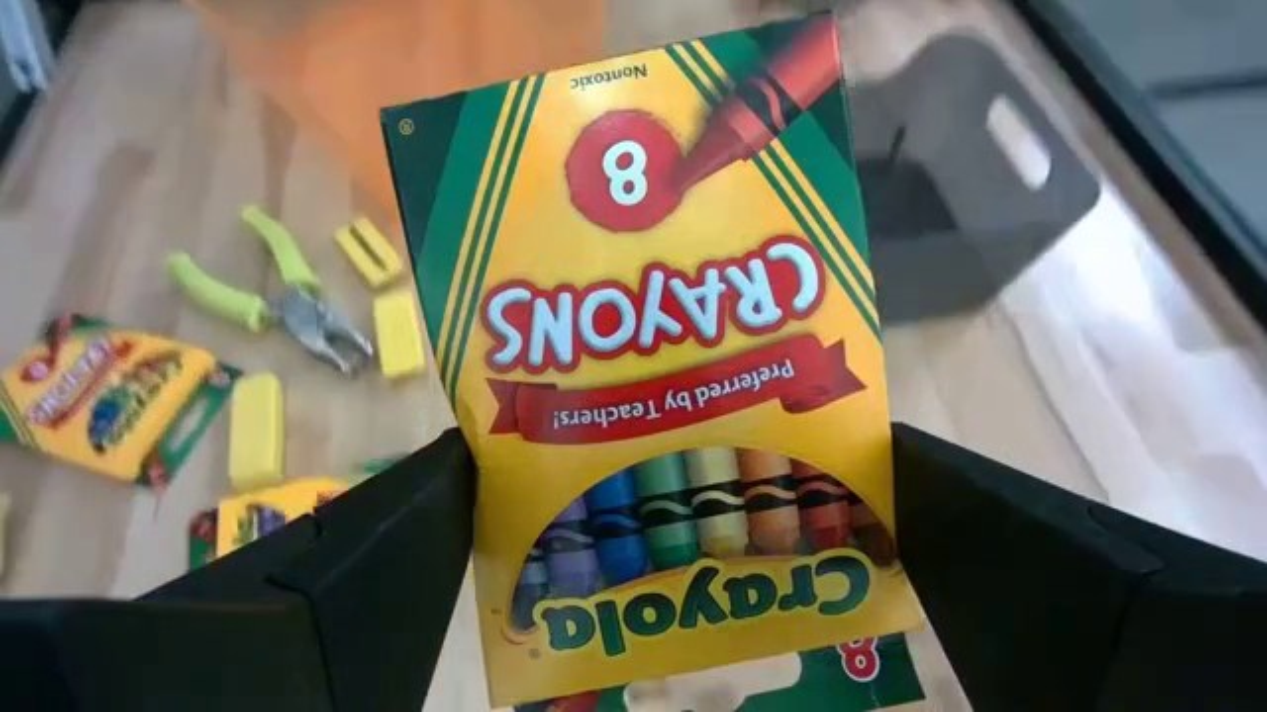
The width across the yellow eraser located at (258, 436) works out to 2.4 centimetres.
The span of the yellow-green crayon box located at (630, 198) from edge to edge is 6.6 centimetres.
The range from the camera to the yellow-green crayon box located at (630, 198) is 9.6 centimetres.
Along the camera's viewing axis, the yellow crayon box located at (111, 392) is 32.1 centimetres out.
